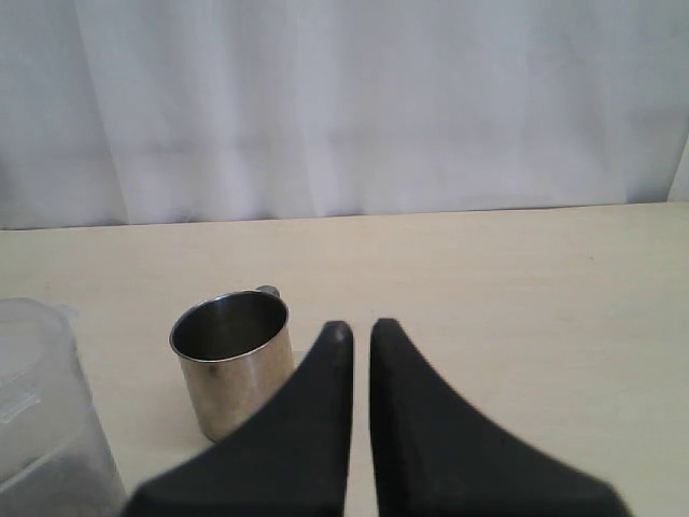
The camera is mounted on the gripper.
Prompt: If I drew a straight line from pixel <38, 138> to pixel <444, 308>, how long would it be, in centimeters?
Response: Around 59.6 centimeters

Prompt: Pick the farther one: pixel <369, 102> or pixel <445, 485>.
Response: Pixel <369, 102>

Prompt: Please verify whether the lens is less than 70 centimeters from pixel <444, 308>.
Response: Yes

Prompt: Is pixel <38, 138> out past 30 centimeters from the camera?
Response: Yes

